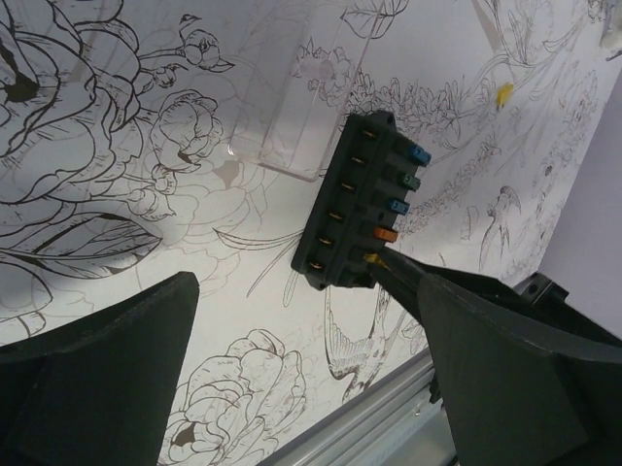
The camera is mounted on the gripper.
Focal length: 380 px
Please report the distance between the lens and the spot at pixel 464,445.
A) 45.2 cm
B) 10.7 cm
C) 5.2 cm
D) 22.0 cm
B) 10.7 cm
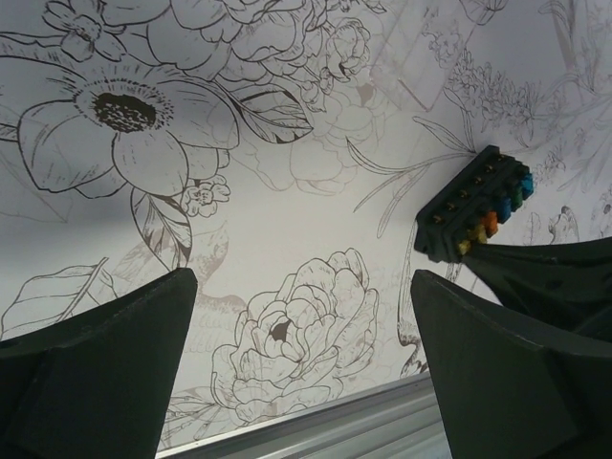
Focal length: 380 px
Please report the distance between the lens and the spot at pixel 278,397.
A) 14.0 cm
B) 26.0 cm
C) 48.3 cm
B) 26.0 cm
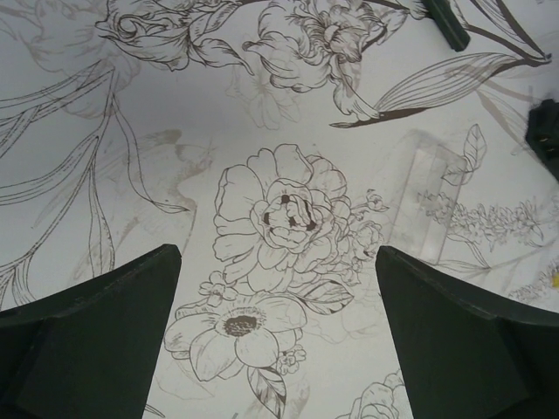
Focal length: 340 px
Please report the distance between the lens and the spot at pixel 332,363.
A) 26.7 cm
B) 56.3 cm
A) 26.7 cm
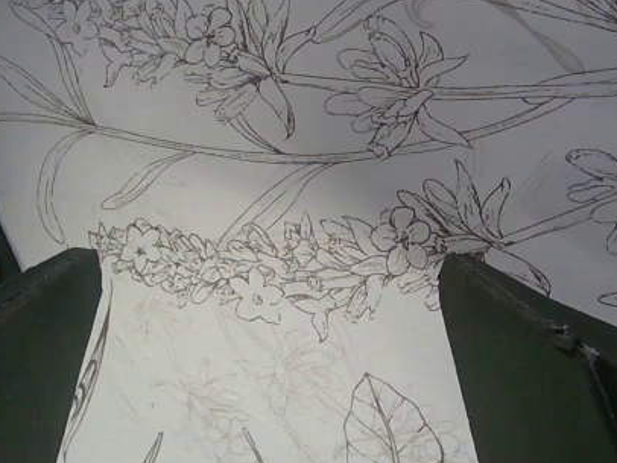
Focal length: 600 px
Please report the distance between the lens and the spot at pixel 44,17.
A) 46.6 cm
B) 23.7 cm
B) 23.7 cm
